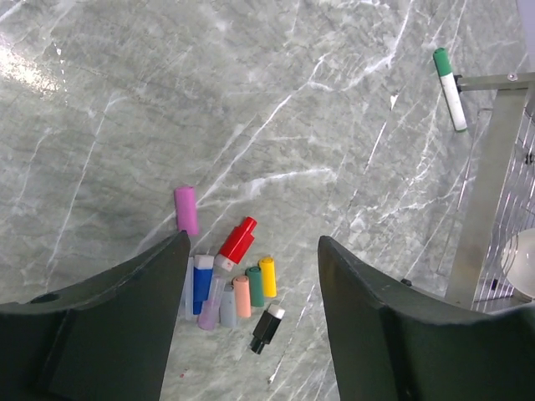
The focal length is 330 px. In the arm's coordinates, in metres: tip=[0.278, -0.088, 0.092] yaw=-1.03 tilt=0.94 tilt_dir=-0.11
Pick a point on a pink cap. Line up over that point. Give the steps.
Pink cap: at (185, 194)
Spot straight below the gripper: (182, 213)
Error right in the image ≈ 0.002 m
Error up in the image ≈ 0.013 m
Image right, in the arm's axes = (cos(yaw), sin(yaw)) = (cos(-1.03), sin(-1.03)) = (0.515, -0.857)
Image up, in the arm's axes = (-sin(yaw), cos(yaw)) = (0.857, 0.515)
Move = error right * image right + error up * image up = 0.002 * (0.515, -0.857) + 0.013 * (0.857, 0.515) = (0.012, 0.005) m
Goal = tip + move = (0.278, -0.088) + (0.012, 0.005) = (0.290, -0.083) m
Distance to move = sqrt(0.012^2 + 0.005^2) = 0.013 m
Lined up to begin with (within 0.02 m)? 0.013 < 0.02, so yes
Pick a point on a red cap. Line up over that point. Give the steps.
Red cap: at (236, 244)
Spot straight below the gripper: (182, 213)
Error right in the image ≈ 0.038 m
Error up in the image ≈ -0.026 m
Image right, in the arm's axes = (cos(yaw), sin(yaw)) = (cos(-1.03), sin(-1.03)) = (0.515, -0.857)
Image up, in the arm's axes = (-sin(yaw), cos(yaw)) = (0.857, 0.515)
Move = error right * image right + error up * image up = 0.038 * (0.515, -0.857) + (-0.026) * (0.857, 0.515) = (-0.003, -0.046) m
Goal = tip + move = (0.278, -0.088) + (-0.003, -0.046) = (0.275, -0.134) m
Distance to move = sqrt((-0.003)^2 + (-0.046)^2) = 0.046 m
Lined up to begin with (within 0.02 m)? 0.046 >= 0.02, so no
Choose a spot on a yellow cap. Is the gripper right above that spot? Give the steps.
Yellow cap: at (266, 263)
Spot straight below the gripper: (182, 213)
Error right in the image ≈ 0.068 m
Error up in the image ≈ -0.048 m
Image right, in the arm's axes = (cos(yaw), sin(yaw)) = (cos(-1.03), sin(-1.03)) = (0.515, -0.857)
Image up, in the arm's axes = (-sin(yaw), cos(yaw)) = (0.857, 0.515)
Move = error right * image right + error up * image up = 0.068 * (0.515, -0.857) + (-0.048) * (0.857, 0.515) = (-0.006, -0.083) m
Goal = tip + move = (0.278, -0.088) + (-0.006, -0.083) = (0.272, -0.171) m
Distance to move = sqrt((-0.006)^2 + (-0.083)^2) = 0.083 m
Lined up (within 0.02 m)? 0.083 >= 0.02, so no
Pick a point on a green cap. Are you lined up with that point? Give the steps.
Green cap: at (440, 58)
Spot straight below the gripper: (182, 213)
Error right in the image ≈ 0.309 m
Error up in the image ≈ 0.139 m
Image right, in the arm's axes = (cos(yaw), sin(yaw)) = (cos(-1.03), sin(-1.03)) = (0.515, -0.857)
Image up, in the arm's axes = (-sin(yaw), cos(yaw)) = (0.857, 0.515)
Move = error right * image right + error up * image up = 0.309 * (0.515, -0.857) + 0.139 * (0.857, 0.515) = (0.278, -0.193) m
Goal = tip + move = (0.278, -0.088) + (0.278, -0.193) = (0.556, -0.281) m
Distance to move = sqrt(0.278^2 + (-0.193)^2) = 0.338 m
Lined up (within 0.02 m)? 0.338 >= 0.02, so no
